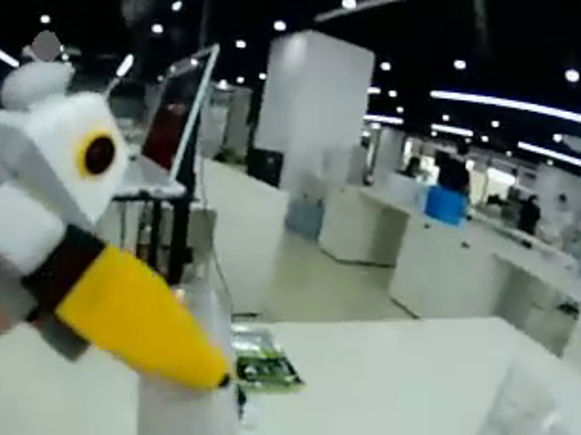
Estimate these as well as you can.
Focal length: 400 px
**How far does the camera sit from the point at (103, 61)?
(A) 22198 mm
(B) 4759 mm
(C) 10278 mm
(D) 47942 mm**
(B) 4759 mm

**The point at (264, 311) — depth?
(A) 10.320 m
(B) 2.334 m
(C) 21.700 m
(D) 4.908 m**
(B) 2.334 m

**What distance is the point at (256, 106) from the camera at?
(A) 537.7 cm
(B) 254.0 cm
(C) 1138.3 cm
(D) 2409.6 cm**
(A) 537.7 cm

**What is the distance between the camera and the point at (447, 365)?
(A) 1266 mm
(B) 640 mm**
(B) 640 mm

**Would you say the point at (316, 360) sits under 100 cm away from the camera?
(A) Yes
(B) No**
(A) Yes

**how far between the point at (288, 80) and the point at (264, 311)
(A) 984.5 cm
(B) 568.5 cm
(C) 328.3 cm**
(C) 328.3 cm

